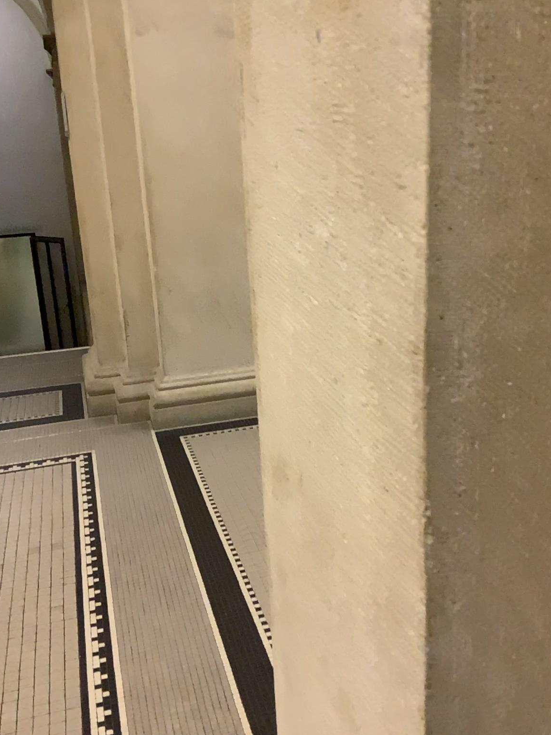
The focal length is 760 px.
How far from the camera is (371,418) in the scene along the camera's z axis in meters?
0.64

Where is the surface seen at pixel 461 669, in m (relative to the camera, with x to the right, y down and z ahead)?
(0.15, 0.24, 0.62)

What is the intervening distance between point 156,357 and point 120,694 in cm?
230

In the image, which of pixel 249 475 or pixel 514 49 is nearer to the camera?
pixel 514 49

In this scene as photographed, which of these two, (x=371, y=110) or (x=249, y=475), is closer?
(x=371, y=110)

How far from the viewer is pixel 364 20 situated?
0.54 meters

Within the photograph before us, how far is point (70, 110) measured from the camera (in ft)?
13.5

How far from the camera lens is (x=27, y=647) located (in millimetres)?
2486

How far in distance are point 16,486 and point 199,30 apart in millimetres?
2426

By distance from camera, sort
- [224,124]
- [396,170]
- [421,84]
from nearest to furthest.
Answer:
[421,84] → [396,170] → [224,124]

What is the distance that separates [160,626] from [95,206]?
8.18 feet

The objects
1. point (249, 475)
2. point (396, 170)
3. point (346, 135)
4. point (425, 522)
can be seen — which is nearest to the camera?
point (396, 170)

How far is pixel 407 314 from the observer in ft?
1.74

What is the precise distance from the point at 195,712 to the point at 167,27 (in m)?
3.15

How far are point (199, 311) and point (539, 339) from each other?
372cm

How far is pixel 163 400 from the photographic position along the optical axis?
14.4 feet

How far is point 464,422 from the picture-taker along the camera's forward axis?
55 cm

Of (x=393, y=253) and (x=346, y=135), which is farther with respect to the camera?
(x=346, y=135)

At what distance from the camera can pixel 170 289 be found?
4182 mm

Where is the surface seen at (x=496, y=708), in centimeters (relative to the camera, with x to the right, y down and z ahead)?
(18, 28, 64)

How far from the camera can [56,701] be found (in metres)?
2.24

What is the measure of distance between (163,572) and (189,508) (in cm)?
50

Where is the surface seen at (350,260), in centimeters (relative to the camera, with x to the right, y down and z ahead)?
(6, -9, 64)
